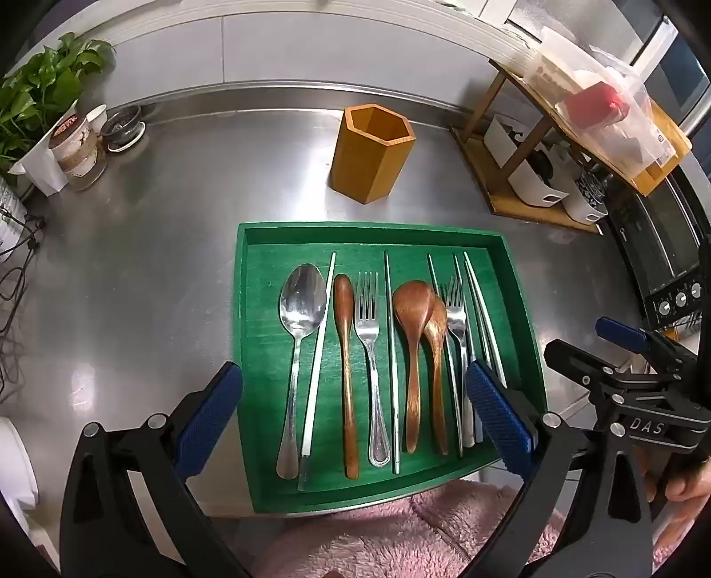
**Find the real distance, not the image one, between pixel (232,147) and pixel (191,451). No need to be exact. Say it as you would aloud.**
Forty centimetres

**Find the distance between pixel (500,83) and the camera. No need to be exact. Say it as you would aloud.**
Thirty-one centimetres

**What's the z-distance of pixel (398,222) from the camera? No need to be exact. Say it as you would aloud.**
Thirty-four centimetres

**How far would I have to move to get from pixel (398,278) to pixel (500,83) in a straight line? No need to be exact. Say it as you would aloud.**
Thirty-eight centimetres

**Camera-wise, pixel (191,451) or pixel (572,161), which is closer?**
Pixel (191,451)

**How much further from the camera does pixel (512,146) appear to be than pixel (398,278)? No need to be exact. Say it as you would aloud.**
Ten centimetres

